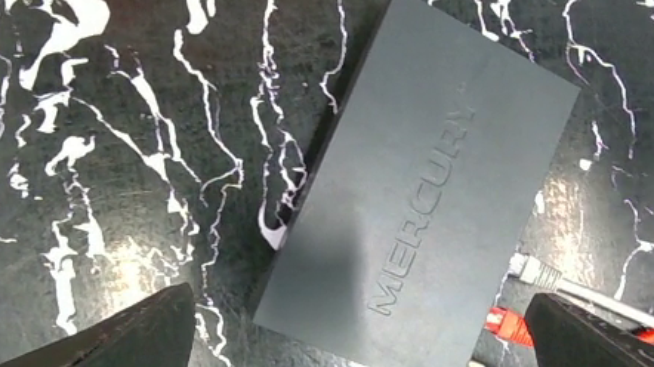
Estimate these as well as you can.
(1) If the switch at column 416, row 187 got shoved toward the grey-cabled plug at column 534, row 271, would it move to the right from the camera's view?
Solution: yes
(2) Suppose the grey-cabled plug at column 534, row 271 is pushed on its right side, camera view. Does it slide toward the switch at column 416, row 187?
Solution: yes
(3) Cropping away the upper part of the picture bit by bit, which of the switch at column 416, row 187 or the grey-cabled plug at column 534, row 271 is the last to remain?
Solution: the grey-cabled plug
(4) Looking at this photo's reflection in a mirror, which side of the picture is the red plug at column 508, row 327 on, right or left?
Solution: left
